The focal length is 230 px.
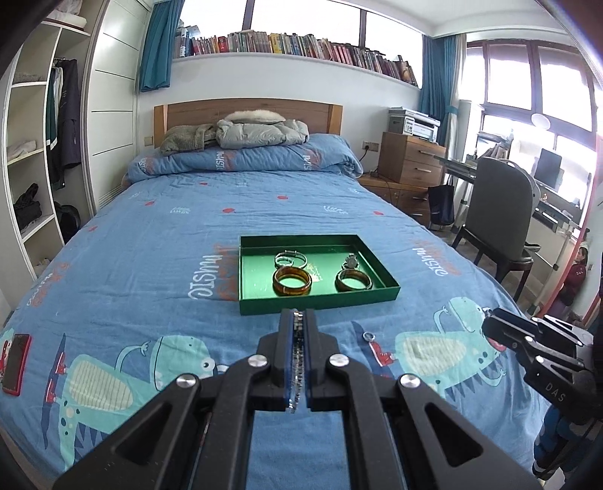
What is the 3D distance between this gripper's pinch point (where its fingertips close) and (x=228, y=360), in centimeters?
22.7

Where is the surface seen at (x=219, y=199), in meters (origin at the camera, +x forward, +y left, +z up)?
(0.863, 0.311, 0.214)

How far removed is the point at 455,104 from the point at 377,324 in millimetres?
2358

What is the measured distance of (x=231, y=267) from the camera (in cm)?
47.8

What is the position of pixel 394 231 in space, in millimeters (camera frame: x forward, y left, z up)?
(728, -322, 74)

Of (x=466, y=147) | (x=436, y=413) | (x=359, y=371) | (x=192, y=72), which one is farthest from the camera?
(x=466, y=147)

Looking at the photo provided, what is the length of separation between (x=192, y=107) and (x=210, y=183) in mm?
977

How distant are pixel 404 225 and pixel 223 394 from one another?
858mm

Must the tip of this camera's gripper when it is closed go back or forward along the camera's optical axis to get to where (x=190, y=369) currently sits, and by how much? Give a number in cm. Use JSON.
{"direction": "forward", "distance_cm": 14.3}

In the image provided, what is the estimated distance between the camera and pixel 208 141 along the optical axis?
1247 mm

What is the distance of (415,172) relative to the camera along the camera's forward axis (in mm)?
1734

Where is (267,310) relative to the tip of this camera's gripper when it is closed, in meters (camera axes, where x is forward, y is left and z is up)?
(0.242, 0.052, -0.058)

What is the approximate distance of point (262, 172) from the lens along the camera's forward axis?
1346 mm

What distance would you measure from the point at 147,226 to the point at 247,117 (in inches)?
42.83

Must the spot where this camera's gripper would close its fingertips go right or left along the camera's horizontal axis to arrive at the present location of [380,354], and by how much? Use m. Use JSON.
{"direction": "right", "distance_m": 0.128}

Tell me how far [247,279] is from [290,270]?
0.090 meters

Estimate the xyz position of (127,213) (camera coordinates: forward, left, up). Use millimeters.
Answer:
(720, 675, 160)

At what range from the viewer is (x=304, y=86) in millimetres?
1566

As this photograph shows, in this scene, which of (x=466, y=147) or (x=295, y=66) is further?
(x=466, y=147)

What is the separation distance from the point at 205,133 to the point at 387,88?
5.512 ft

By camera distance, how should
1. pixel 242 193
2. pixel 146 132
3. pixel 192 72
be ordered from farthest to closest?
pixel 146 132
pixel 192 72
pixel 242 193

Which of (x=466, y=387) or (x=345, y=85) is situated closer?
(x=466, y=387)

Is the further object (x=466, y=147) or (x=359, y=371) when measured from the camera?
(x=466, y=147)

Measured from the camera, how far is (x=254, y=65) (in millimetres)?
1396

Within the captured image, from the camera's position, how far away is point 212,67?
132.6cm

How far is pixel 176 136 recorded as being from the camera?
3.830ft

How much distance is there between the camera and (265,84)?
4.922ft
